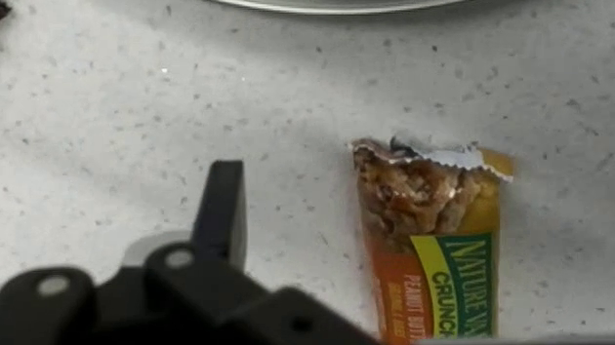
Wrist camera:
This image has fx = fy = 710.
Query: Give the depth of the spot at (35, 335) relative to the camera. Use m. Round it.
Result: Depth: 0.10 meters.
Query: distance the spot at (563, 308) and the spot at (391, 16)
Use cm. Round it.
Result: About 13 centimeters apart.
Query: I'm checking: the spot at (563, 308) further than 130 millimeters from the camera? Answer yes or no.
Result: yes
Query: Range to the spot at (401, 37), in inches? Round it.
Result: I'd estimate 8 inches.
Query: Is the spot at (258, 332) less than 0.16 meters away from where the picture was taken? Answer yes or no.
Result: yes
